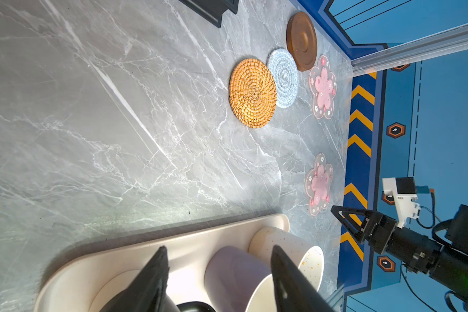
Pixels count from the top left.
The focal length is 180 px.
Query: In which direction and by how much should the end effector translate sideways to align with the dark wooden disc? (in inches)
Result: right by 7.1
Query: In which direction and by how much should the end effector translate sideways to align with the round rattan coaster at (251, 79)? (in inches)
Result: right by 2.2
Query: In the image seen by the wrist camera, must the arm shift upward or downward to aim at the round rattan coaster at (251, 79)?
Result: up
Query: Using the camera on my hand, how far up or down is the dark wooden disc from where I point? (in inches)
Result: up by 5.3
